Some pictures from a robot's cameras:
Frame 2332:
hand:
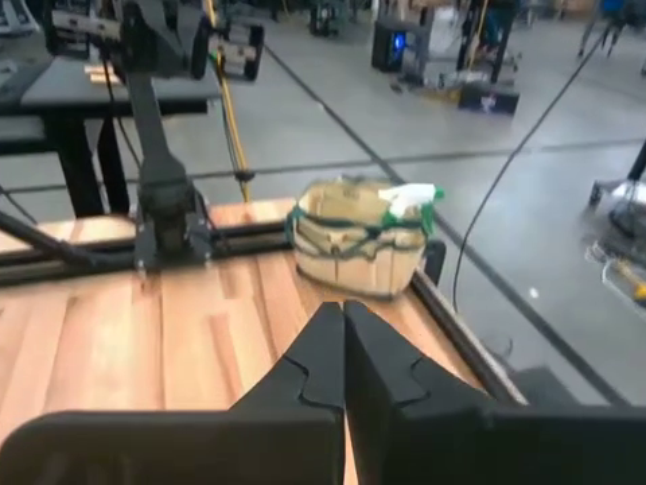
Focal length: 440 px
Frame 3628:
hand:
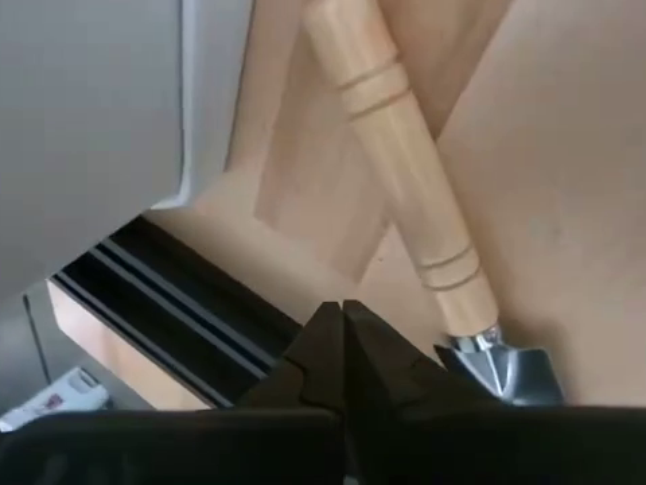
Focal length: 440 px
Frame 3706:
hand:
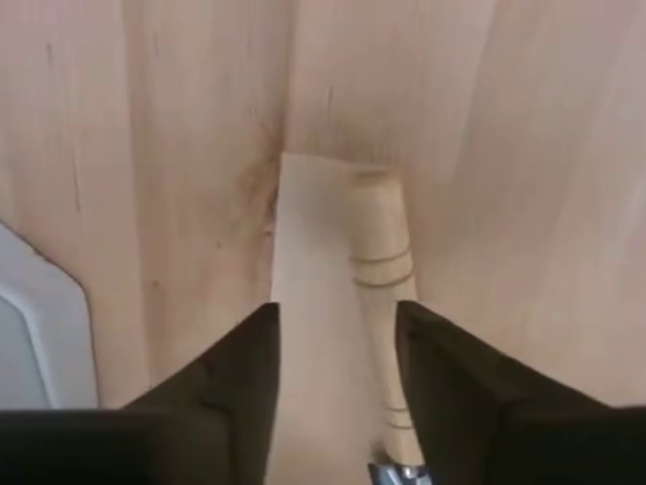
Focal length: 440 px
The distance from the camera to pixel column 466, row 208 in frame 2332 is 9.0 feet.
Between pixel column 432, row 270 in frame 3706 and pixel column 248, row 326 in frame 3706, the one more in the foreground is pixel column 248, row 326 in frame 3706.
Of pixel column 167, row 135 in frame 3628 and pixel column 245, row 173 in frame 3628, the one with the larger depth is pixel column 245, row 173 in frame 3628.
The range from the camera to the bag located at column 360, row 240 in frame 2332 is 2.0 feet.
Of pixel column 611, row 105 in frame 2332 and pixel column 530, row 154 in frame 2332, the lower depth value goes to pixel column 530, row 154 in frame 2332.
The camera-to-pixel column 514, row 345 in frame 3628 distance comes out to 0.4 feet.
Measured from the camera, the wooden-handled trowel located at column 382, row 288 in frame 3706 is 0.4 feet away.
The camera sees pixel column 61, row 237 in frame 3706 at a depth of 0.5 feet.
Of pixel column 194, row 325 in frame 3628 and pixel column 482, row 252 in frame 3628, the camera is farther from pixel column 194, row 325 in frame 3628.
